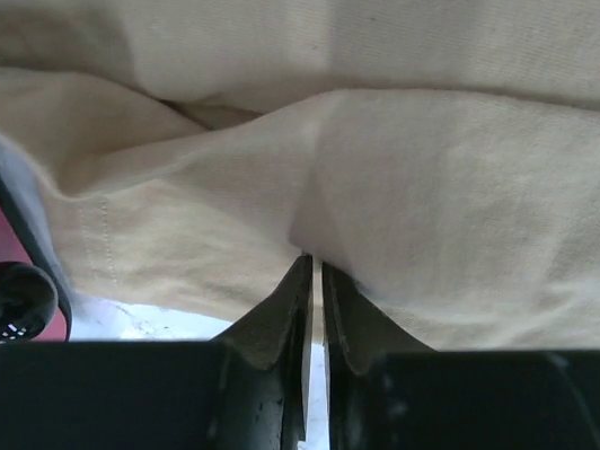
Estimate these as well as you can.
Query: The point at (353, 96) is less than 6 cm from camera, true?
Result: no
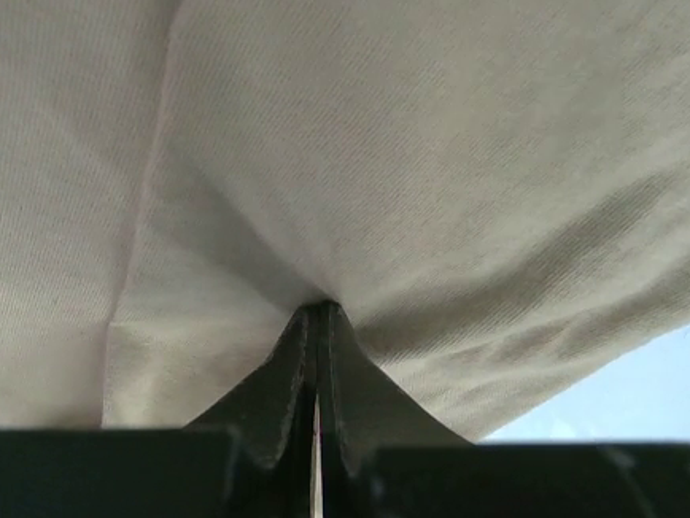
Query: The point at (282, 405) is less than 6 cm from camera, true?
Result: no
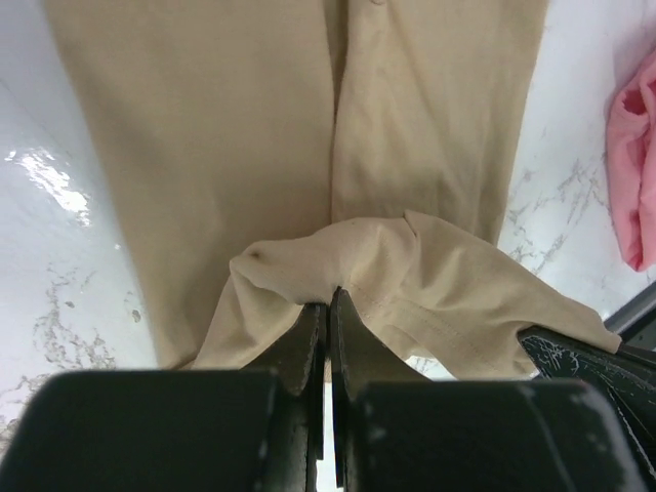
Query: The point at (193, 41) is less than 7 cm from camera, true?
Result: no
